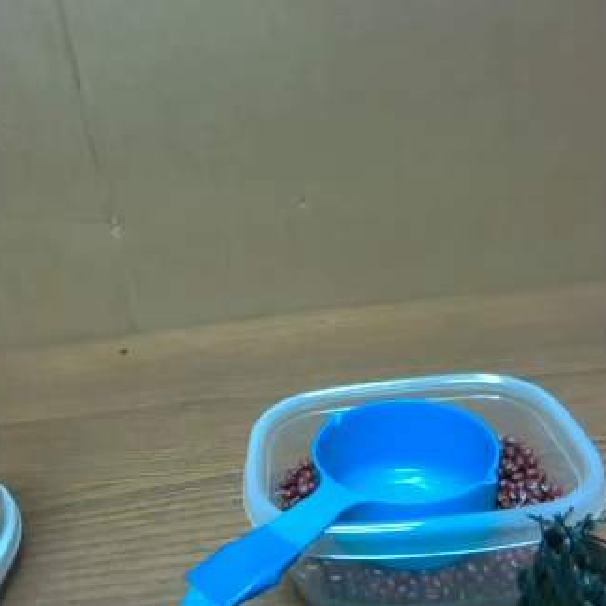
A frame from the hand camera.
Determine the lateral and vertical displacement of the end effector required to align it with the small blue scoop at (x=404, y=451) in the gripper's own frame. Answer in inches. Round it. Move 3 inches right and 5 inches down.
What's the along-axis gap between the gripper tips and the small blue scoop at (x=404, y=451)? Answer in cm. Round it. It's 20 centimetres.
